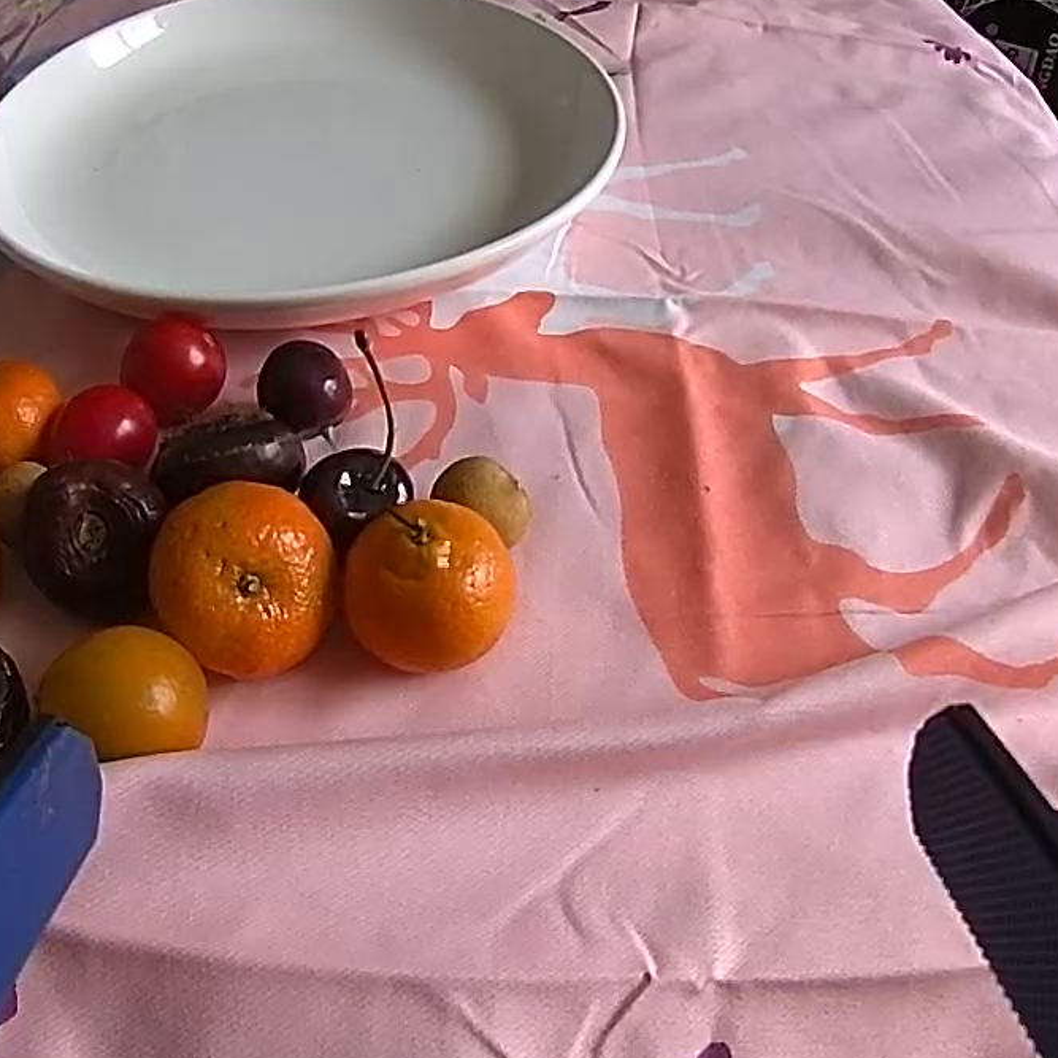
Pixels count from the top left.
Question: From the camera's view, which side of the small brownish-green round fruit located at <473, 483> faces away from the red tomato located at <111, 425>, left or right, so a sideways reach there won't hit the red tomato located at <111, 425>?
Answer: right

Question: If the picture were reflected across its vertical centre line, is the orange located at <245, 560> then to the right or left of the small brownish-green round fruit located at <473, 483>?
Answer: right

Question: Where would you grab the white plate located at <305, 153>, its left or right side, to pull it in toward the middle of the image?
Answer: right

